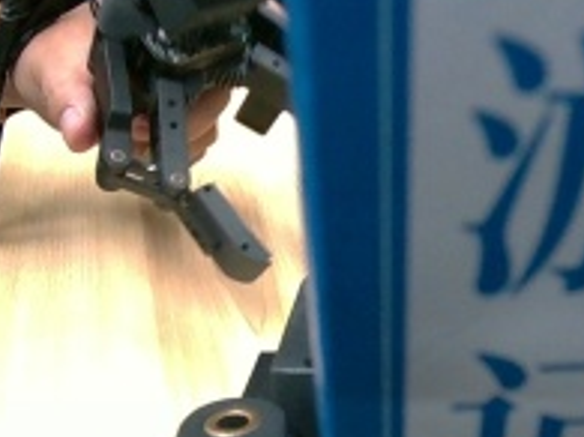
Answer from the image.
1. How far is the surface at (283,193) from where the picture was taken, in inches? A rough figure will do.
About 16 in.
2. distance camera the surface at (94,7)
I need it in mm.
Maybe 274 mm.
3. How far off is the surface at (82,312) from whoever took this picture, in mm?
I'd estimate 316 mm.
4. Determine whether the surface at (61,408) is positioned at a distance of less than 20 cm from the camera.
No.
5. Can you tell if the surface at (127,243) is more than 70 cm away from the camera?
No.
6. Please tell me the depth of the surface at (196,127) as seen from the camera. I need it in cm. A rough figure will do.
31 cm or so.
